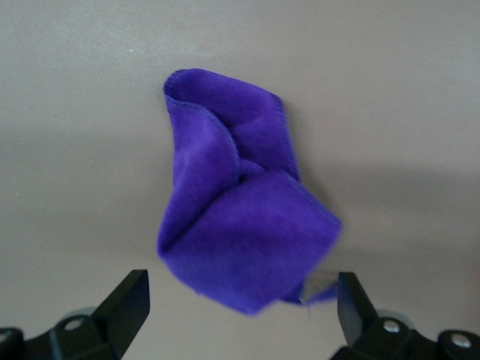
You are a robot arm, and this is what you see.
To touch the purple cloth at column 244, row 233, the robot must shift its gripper 0 cm left, 0 cm up and 6 cm forward.
